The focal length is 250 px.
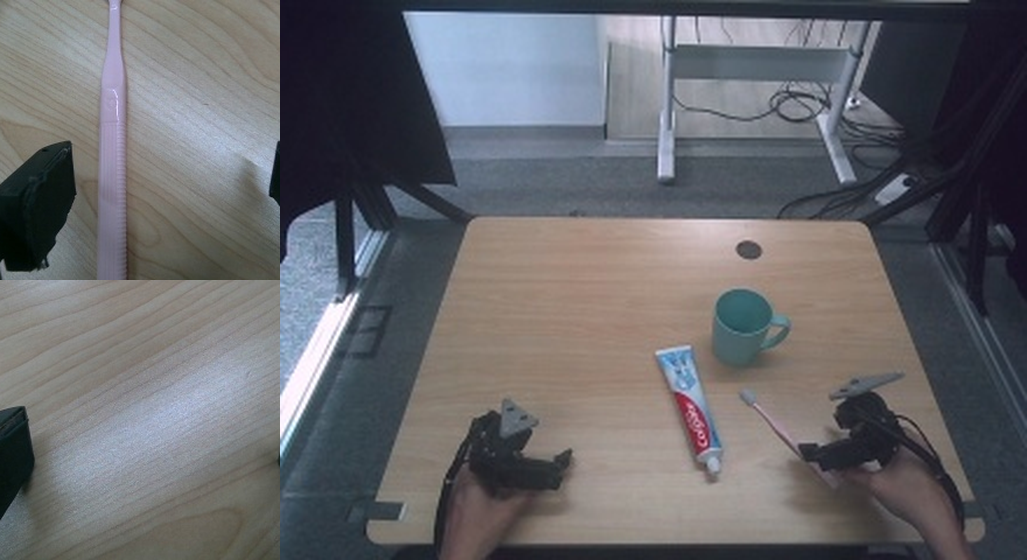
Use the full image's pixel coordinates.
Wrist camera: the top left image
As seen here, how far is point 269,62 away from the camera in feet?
0.407

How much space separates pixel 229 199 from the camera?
114 millimetres

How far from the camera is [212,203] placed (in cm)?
11.4

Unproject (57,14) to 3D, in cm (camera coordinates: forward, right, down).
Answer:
(14.7, -4.7, -7.2)

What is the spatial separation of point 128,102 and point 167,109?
20 millimetres

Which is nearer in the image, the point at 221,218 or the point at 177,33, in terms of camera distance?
the point at 221,218

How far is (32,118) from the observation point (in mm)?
135

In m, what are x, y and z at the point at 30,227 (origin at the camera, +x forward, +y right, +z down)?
(0.065, -0.027, 0.022)

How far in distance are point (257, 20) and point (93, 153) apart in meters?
0.109

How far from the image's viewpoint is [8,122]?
5.39 inches

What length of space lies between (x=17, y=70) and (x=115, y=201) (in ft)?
0.299

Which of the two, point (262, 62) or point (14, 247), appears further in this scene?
point (262, 62)

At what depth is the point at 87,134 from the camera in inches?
5.09

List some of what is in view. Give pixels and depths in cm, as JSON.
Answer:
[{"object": "pale pink toothbrush", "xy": [112, 152], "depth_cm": 11.9}]

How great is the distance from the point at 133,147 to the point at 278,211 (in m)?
0.072

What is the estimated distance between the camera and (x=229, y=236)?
111 mm

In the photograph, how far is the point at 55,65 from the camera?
14.0 centimetres

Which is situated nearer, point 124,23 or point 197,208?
point 197,208
